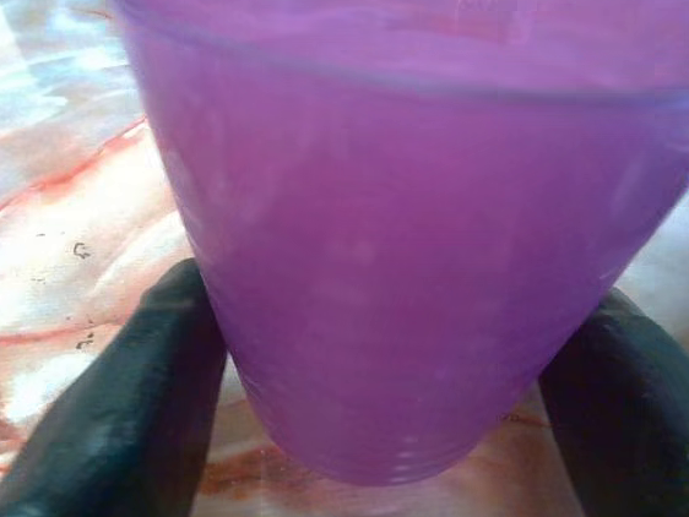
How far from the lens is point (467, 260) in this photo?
0.05m

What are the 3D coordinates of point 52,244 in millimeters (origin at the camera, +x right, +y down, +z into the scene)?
(-87, -4, 147)

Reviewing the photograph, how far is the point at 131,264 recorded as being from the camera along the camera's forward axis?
141 mm

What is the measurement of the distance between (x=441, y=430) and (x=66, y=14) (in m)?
0.32

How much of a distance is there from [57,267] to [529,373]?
0.421ft

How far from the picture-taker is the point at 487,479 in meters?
0.10

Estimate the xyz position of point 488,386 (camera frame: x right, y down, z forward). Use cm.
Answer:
(1.9, 1.7, 6.7)

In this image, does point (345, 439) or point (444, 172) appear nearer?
point (444, 172)

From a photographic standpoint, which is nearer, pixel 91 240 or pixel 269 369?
pixel 269 369

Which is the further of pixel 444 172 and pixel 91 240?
pixel 91 240

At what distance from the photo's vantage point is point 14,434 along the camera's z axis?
0.341 ft

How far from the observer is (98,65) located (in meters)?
0.23

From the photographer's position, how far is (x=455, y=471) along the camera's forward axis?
0.324 feet

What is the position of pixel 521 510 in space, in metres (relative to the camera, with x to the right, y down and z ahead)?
(0.034, 0.048, 0.093)

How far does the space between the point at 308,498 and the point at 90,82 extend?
207 millimetres

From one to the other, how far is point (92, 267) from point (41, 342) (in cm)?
2.6

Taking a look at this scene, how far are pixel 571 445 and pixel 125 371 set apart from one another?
6.5 cm

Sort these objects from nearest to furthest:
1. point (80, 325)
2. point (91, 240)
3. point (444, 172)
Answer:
point (444, 172) < point (80, 325) < point (91, 240)

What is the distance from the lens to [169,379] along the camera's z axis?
0.203 ft

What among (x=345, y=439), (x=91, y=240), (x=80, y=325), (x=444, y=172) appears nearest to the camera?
(x=444, y=172)

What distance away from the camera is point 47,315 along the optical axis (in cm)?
12.7

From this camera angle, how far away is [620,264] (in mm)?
65

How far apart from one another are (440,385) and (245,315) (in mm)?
26
